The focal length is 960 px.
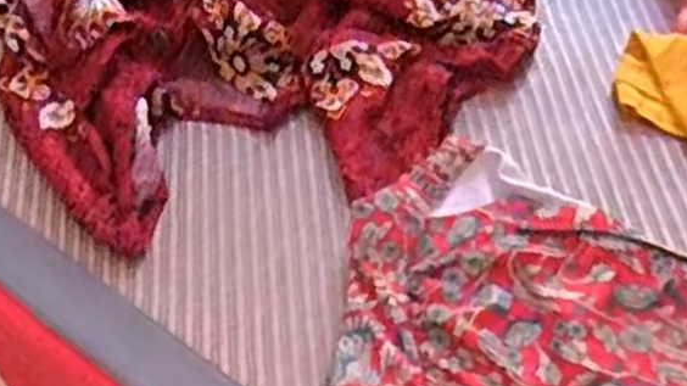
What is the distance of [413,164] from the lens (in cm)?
58.8

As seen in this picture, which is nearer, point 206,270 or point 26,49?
point 206,270

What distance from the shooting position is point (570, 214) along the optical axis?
1.799 ft

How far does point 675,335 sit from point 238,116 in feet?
0.931

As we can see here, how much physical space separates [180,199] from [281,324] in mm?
103

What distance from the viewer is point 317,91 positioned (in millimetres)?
610

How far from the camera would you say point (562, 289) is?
1.714 feet

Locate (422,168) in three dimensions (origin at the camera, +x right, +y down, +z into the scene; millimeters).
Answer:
(46, -15, 573)

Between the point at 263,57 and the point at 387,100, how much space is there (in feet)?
0.312

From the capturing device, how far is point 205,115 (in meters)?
0.618

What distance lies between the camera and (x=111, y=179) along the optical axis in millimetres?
558

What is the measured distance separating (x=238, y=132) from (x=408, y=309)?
16.8 cm

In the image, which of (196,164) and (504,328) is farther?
(196,164)

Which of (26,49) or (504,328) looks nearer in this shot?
(504,328)

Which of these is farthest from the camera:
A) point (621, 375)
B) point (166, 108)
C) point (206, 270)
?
point (166, 108)

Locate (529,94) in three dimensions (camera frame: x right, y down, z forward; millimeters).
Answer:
(118, -63, 623)

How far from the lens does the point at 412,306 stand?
52.0 centimetres

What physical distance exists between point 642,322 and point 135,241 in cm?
27.9

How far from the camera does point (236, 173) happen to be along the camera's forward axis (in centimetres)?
59.0

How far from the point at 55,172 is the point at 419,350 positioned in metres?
0.237

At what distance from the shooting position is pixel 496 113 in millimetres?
612

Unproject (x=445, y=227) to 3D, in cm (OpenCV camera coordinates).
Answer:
(5.6, 1.9, 54.7)

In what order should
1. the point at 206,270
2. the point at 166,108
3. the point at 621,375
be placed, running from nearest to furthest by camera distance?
the point at 621,375 → the point at 206,270 → the point at 166,108
